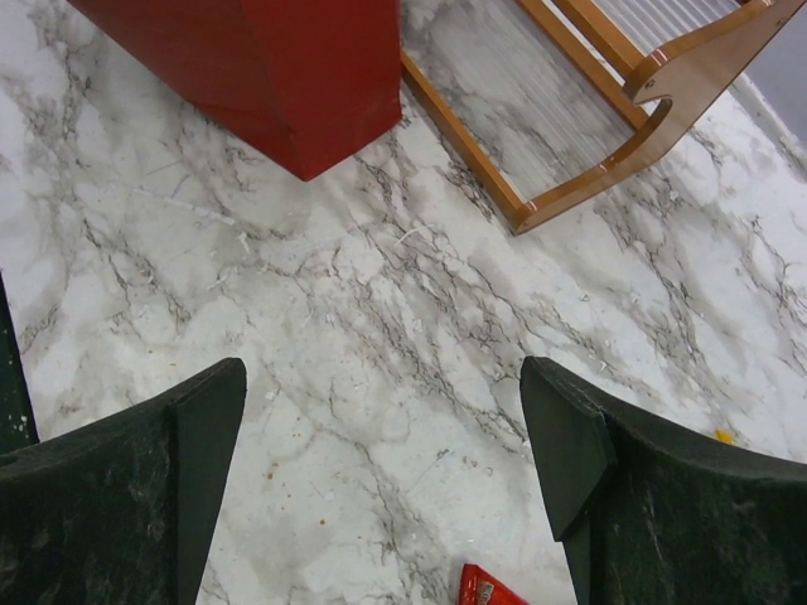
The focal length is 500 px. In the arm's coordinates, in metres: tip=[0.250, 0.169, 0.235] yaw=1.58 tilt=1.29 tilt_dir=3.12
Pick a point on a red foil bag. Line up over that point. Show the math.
Red foil bag: at (300, 76)
Going straight down, the gripper lands at: (359, 453)
Offset right in the image ~ -0.050 m
Offset up in the image ~ 0.244 m
Image right, in the arm's axes = (cos(yaw), sin(yaw)) = (cos(1.58), sin(1.58)) = (-0.009, 1.000)
Image up, in the arm's axes = (-sin(yaw), cos(yaw)) = (-1.000, -0.009)
Move = offset right * image right + offset up * image up = -0.050 * (-0.009, 1.000) + 0.244 * (-1.000, -0.009) = (-0.244, -0.052) m
Goal = tip + move = (0.250, 0.169) + (-0.244, -0.052) = (0.006, 0.117) m
Length of the move = sqrt((-0.244)**2 + (-0.052)**2) = 0.249 m
Lined up to begin with (within 0.02 m)? 0.249 >= 0.02, so no
